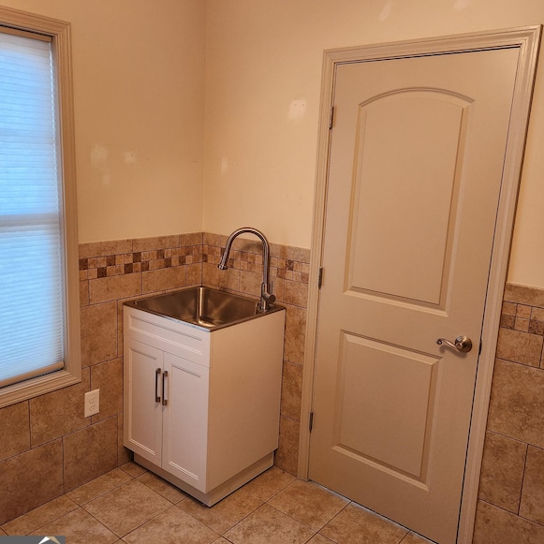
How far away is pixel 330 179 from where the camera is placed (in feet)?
7.70

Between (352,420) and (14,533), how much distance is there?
1572 mm

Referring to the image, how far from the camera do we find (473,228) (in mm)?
1958

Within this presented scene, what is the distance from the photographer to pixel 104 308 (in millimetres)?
2488

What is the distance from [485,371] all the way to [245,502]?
1.31 meters

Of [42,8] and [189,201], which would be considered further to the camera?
[189,201]

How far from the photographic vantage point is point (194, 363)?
229 cm

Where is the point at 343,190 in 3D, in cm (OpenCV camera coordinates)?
(33, -38, 231)

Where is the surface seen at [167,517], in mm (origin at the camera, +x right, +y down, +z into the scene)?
(-482, 1127, 2322)

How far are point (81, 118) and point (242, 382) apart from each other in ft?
4.68

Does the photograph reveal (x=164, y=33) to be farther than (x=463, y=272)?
Yes

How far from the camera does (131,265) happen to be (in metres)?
2.58

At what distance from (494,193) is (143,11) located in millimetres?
1826

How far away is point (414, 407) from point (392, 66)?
58.0 inches

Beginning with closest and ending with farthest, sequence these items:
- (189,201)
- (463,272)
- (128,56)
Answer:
1. (463,272)
2. (128,56)
3. (189,201)

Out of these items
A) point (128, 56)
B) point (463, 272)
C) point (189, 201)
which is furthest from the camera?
point (189, 201)

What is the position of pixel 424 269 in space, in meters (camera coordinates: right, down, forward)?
(0.64, -0.01, 2.11)

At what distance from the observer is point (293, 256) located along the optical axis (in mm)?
2538

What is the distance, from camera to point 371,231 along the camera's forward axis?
2245mm

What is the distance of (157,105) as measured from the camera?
256 cm

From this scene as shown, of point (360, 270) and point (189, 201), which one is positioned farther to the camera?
point (189, 201)

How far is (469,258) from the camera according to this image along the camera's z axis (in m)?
1.98

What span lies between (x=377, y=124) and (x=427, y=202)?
407 mm
